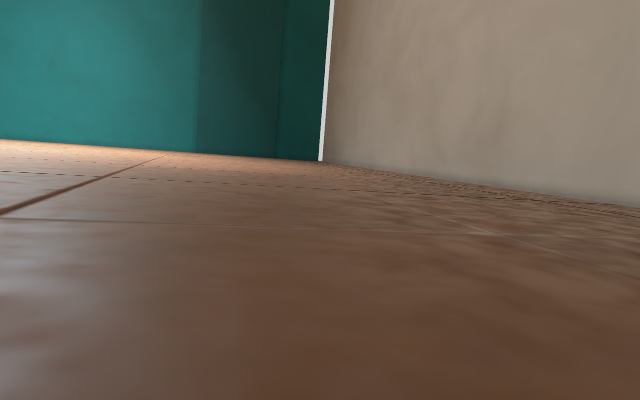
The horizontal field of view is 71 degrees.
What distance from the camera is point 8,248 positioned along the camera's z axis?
29.5 cm

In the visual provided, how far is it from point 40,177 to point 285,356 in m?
0.76

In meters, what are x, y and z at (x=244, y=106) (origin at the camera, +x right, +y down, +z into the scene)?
(-0.630, -0.780, 3.776)

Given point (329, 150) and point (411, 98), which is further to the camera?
point (329, 150)

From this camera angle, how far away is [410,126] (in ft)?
7.88

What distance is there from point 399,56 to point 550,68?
122.4cm

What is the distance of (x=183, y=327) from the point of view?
0.19 m

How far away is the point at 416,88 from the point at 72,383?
2.38 metres

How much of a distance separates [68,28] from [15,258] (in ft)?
12.46

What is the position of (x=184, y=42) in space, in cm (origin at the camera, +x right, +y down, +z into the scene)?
(-108.3, -125.9, 361.6)

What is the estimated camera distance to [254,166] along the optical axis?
1902 mm

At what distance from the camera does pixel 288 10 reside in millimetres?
3795

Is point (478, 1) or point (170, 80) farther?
point (170, 80)

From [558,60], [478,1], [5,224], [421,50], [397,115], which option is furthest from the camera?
[397,115]

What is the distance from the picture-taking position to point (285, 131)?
3.91 metres

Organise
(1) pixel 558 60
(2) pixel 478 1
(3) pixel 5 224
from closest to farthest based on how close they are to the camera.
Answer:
(3) pixel 5 224 → (1) pixel 558 60 → (2) pixel 478 1

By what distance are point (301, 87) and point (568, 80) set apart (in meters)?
2.75

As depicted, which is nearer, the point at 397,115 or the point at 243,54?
the point at 397,115

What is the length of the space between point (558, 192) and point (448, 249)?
1.17 m

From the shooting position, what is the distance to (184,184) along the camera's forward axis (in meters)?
0.84

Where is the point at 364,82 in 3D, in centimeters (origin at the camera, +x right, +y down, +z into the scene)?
(30.6, -80.8, 311.1)

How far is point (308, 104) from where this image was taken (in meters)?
3.93

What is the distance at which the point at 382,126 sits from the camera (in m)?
2.77
